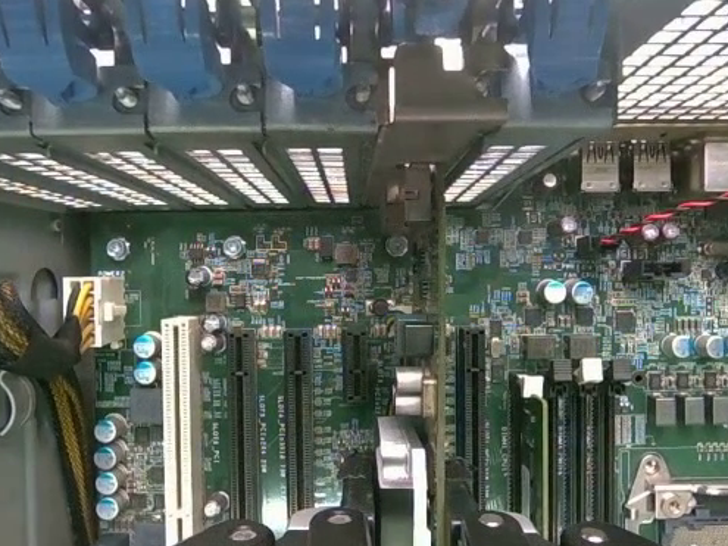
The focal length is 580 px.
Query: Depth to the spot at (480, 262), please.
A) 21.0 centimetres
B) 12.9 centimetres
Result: A)
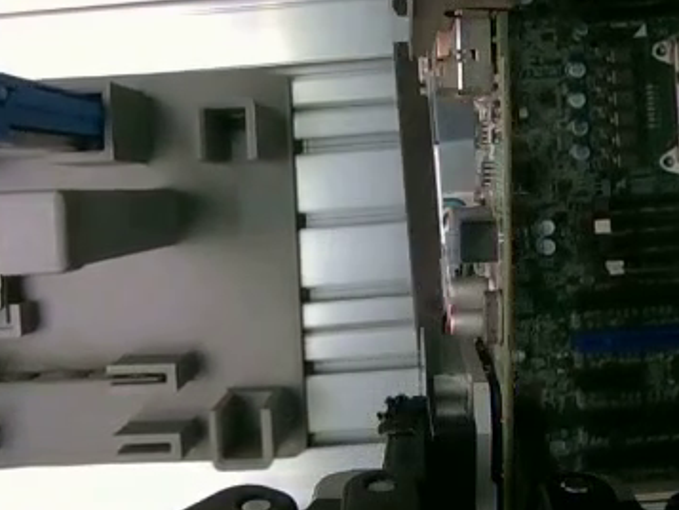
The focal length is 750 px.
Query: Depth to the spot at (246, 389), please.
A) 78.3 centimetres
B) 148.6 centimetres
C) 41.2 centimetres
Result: C)
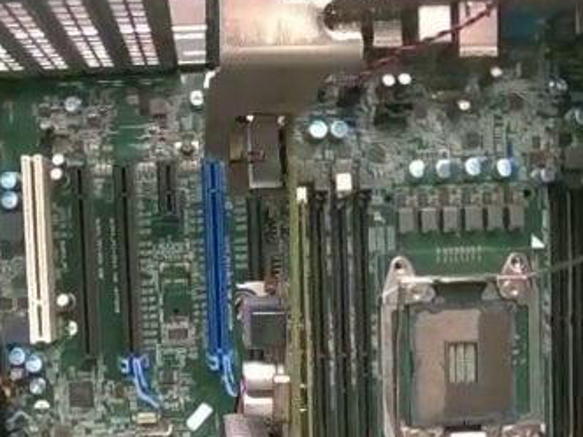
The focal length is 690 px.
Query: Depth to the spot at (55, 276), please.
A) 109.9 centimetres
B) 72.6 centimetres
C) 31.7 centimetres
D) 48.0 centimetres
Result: C)
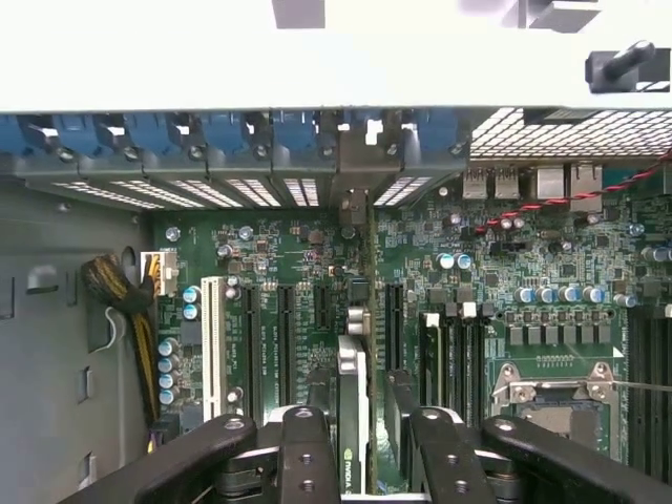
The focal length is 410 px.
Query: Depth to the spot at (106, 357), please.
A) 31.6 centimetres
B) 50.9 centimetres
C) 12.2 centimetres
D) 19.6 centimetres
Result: D)
